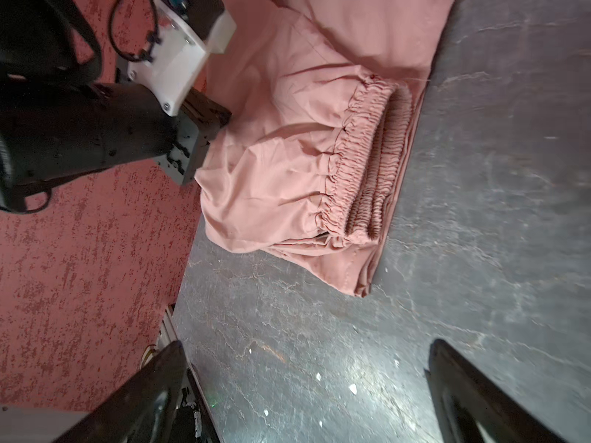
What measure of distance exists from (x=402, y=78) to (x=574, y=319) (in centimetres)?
23.2

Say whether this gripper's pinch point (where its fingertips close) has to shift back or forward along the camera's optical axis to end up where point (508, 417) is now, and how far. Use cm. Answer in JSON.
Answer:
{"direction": "back", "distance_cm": 3.6}

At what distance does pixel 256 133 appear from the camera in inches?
11.88

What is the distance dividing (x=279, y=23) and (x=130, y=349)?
0.785 metres

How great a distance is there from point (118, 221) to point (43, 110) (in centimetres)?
50.3

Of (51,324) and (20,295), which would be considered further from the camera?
(51,324)

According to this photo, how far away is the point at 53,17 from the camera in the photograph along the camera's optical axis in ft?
0.444

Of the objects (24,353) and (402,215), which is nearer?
(402,215)

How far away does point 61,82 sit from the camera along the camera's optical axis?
153mm

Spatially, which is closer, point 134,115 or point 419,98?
point 134,115

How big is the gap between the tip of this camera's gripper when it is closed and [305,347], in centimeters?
24.6

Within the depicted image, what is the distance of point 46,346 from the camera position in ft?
1.865

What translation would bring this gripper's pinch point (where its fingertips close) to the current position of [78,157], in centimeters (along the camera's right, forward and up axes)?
(-14.3, 7.0, 8.7)

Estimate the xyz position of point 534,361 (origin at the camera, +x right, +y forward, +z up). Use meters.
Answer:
(0.164, 0.168, -0.090)

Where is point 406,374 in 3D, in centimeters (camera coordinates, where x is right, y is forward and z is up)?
(10.2, 22.7, -13.0)

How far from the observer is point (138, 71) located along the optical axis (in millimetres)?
209

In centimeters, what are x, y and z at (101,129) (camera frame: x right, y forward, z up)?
(-13.2, 17.2, 5.9)

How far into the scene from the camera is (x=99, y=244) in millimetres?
572

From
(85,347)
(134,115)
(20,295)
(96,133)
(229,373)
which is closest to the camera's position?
(96,133)

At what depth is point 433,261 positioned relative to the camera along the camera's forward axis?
223mm

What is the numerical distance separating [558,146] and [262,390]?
0.413 metres

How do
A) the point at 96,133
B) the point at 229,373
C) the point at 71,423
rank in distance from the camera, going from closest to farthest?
1. the point at 96,133
2. the point at 71,423
3. the point at 229,373

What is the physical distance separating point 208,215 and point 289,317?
0.171 meters

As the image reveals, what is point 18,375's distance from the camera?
21.85 inches

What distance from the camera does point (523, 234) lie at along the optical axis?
18.0 centimetres

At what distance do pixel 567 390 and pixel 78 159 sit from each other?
0.344 meters

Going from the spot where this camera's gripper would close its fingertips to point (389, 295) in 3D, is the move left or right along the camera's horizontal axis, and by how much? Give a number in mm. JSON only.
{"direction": "right", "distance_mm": 93}
